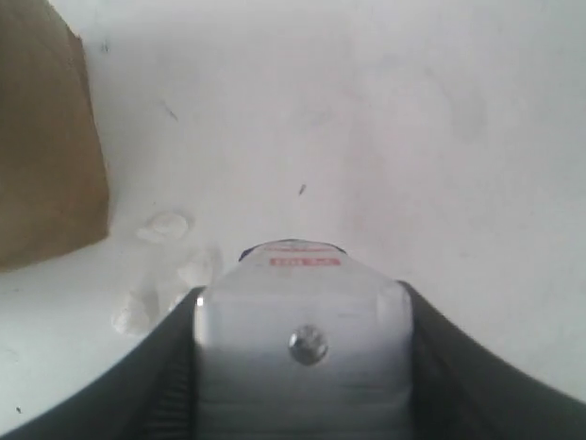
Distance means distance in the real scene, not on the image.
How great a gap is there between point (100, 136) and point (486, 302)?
0.897 ft

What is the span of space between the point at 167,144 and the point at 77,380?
0.511ft

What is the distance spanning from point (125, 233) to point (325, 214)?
0.130m

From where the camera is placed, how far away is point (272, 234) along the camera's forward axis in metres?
0.303

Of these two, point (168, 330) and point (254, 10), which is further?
point (254, 10)

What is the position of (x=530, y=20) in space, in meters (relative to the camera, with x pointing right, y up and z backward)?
(0.170, 0.143, -0.330)

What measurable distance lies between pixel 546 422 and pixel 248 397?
51 millimetres

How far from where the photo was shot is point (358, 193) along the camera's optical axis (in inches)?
12.11

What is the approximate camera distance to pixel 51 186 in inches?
9.05

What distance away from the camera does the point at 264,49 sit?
32.6cm

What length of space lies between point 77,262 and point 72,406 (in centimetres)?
25.1

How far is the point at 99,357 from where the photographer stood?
0.944 feet

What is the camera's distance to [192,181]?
0.309m

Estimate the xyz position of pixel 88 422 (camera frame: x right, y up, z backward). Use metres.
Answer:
(-0.028, -0.028, -0.066)

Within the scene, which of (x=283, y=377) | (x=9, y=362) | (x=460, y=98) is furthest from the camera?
(x=460, y=98)

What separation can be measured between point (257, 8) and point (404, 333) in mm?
300

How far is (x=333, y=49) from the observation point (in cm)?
32.6

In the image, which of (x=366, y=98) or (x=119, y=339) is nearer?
(x=119, y=339)

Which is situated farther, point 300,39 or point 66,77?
point 300,39

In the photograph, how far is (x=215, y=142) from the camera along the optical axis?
1.030ft

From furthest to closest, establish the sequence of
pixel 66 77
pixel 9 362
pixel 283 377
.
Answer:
pixel 9 362 > pixel 66 77 > pixel 283 377

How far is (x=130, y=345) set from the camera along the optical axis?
289 millimetres

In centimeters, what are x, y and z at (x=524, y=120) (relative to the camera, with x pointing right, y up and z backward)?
(15.7, 6.8, -31.7)
